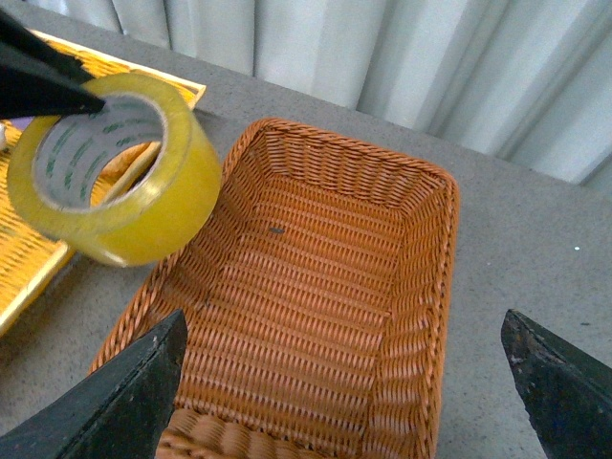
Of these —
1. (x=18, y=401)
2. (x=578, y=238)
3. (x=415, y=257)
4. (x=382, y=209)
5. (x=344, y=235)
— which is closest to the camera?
(x=18, y=401)

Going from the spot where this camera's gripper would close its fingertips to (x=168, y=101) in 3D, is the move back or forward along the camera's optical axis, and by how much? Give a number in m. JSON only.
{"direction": "forward", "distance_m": 0.120}

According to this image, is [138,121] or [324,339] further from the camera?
[324,339]

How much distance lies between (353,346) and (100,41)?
61.2 centimetres

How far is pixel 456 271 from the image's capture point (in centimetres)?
42.7

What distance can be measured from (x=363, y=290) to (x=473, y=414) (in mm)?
146

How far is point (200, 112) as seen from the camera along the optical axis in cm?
53.2

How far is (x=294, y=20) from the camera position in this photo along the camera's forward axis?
512 millimetres

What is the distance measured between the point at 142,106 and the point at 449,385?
0.337 metres

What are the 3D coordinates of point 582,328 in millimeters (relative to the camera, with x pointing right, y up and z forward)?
(296, -101, 404)

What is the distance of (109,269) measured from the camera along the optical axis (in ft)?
1.223

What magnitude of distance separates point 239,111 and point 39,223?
1.282ft

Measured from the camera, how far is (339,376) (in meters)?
0.328

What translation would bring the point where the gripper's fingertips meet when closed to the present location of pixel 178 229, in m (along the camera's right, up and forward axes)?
(-0.082, 0.025, 0.120)

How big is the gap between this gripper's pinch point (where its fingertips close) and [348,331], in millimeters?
264

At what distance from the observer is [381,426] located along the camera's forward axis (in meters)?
0.298

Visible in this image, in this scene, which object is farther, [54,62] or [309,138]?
[309,138]

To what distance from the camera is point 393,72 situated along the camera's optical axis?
536mm

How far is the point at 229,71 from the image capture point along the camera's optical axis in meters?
0.604

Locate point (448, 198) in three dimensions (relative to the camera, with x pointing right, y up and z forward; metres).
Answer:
(0.149, 0.037, 0.397)

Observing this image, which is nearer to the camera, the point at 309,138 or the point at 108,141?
the point at 108,141

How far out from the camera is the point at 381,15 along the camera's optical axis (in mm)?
479

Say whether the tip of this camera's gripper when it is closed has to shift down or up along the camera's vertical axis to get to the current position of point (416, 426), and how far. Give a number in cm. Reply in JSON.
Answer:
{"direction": "down", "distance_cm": 11.3}

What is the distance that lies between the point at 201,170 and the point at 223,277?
170 millimetres

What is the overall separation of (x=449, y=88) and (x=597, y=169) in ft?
0.799

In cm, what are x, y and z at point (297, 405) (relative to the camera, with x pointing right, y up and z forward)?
(-0.7, -14.0, 31.0)

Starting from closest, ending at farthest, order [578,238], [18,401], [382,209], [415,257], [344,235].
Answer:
[18,401] < [415,257] < [344,235] < [382,209] < [578,238]
